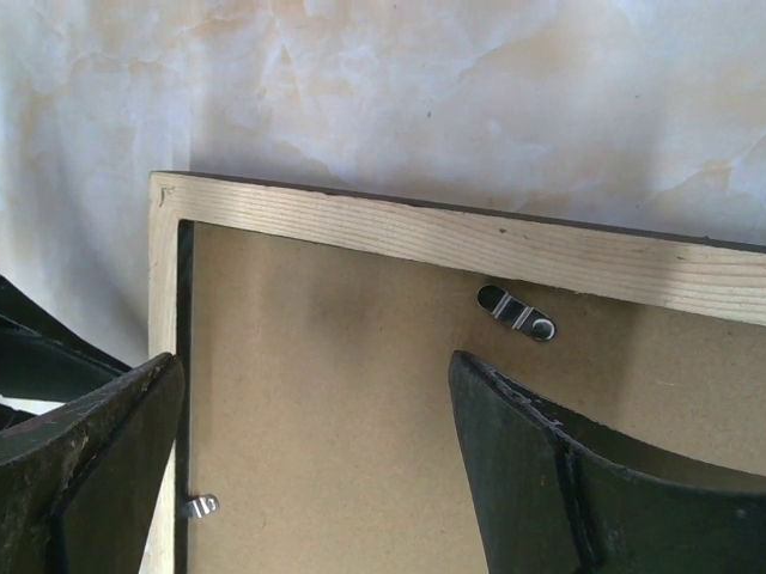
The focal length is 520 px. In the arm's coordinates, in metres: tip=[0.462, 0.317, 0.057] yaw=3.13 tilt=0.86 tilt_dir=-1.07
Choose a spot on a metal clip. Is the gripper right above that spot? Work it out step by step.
Metal clip: pixel (516, 311)
Where the gripper would land: (350, 345)
Offset right in the picture ≈ 0.051 m
Offset up in the picture ≈ 0.016 m
Picture right, in the arm's axes = (cos(yaw), sin(yaw)) = (cos(3.13), sin(3.13)) = (-1.000, 0.012)
Picture up, in the arm's axes = (-sin(yaw), cos(yaw)) = (-0.012, -1.000)
Move = offset right * picture right + offset up * picture up = 0.051 * (-1.000, 0.012) + 0.016 * (-0.012, -1.000) = (-0.051, -0.015) m
New position = tip + move = (0.462, 0.317) + (-0.051, -0.015) = (0.411, 0.302) m
Distance to move = sqrt((-0.051)^2 + (-0.015)^2) = 0.053 m
Lined up (within 0.02 m)? 0.053 >= 0.02, so no
